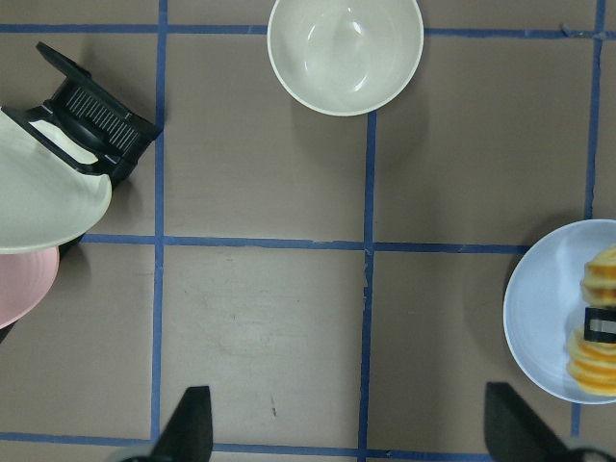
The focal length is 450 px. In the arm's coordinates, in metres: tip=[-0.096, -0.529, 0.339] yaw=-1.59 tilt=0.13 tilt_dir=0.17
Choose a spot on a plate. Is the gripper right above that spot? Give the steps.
Plate: at (544, 303)
Going straight down, the gripper lands at: (331, 286)
Offset right in the picture ≈ 0.237 m
Offset up in the picture ≈ -0.022 m
Picture right, in the arm's axes = (cos(yaw), sin(yaw)) = (cos(-1.59), sin(-1.59)) = (-0.019, -1.000)
Picture up, in the arm's axes = (-sin(yaw), cos(yaw)) = (1.000, -0.019)
Move = offset right * picture right + offset up * picture up = 0.237 * (-0.019, -1.000) + (-0.022) * (1.000, -0.019) = (-0.027, -0.237) m
New position = tip + move = (-0.096, -0.529) + (-0.027, -0.237) = (-0.123, -0.766) m
Distance to move = sqrt((-0.027)^2 + (-0.237)^2) = 0.239 m
Lined up (within 0.02 m)? 0.239 >= 0.02, so no
